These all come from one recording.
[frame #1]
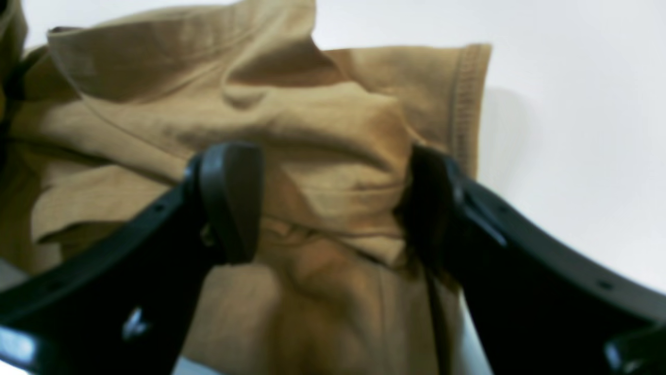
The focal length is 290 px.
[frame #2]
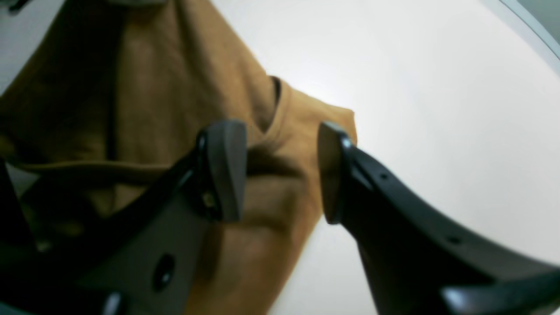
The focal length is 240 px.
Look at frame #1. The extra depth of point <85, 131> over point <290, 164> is 0.8 inches.
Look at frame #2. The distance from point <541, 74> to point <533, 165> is 6.8 inches.
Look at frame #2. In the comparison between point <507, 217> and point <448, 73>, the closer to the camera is point <507, 217>.
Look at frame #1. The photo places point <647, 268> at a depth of 4.0 inches.
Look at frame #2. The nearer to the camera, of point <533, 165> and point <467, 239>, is point <467, 239>.
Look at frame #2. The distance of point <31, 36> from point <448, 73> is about 17.7 inches.
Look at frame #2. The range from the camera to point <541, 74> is 13.0 inches.
